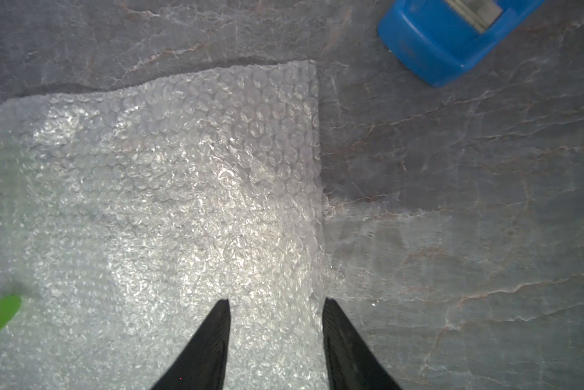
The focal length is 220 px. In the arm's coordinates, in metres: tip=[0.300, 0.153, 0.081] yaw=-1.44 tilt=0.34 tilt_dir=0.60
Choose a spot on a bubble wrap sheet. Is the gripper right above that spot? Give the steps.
Bubble wrap sheet: at (141, 199)
Going straight down, the gripper lands at: (290, 246)
Offset right in the image ~ -0.120 m
Offset up in the image ~ 0.029 m
Image right, in the arm's axes = (cos(yaw), sin(yaw)) = (cos(-1.44), sin(-1.44)) = (0.130, -0.991)
Image up, in the arm's axes = (-sin(yaw), cos(yaw)) = (0.991, 0.130)
Move = offset right * image right + offset up * image up = -0.120 * (0.130, -0.991) + 0.029 * (0.991, 0.130) = (0.013, 0.123) m
Target = tip + move = (0.300, 0.153) + (0.013, 0.123) = (0.313, 0.276) m
Distance to move = sqrt(0.013**2 + 0.123**2) = 0.124 m
Lined up (within 0.02 m)? 0.124 >= 0.02, so no
